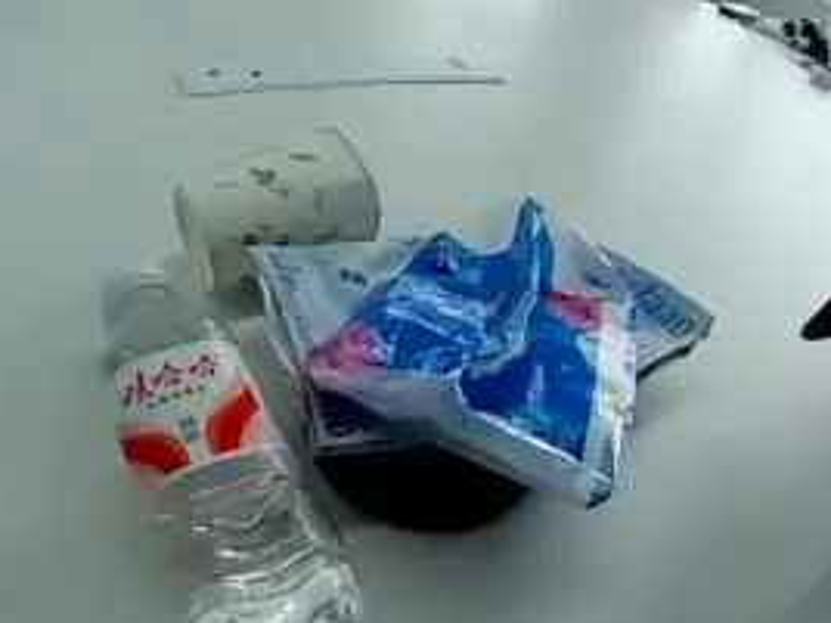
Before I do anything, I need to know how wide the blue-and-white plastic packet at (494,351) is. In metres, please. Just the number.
0.114

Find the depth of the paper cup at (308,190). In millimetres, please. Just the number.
280

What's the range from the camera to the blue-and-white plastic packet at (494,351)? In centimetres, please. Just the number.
20.1

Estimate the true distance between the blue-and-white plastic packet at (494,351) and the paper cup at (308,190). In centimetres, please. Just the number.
12.7

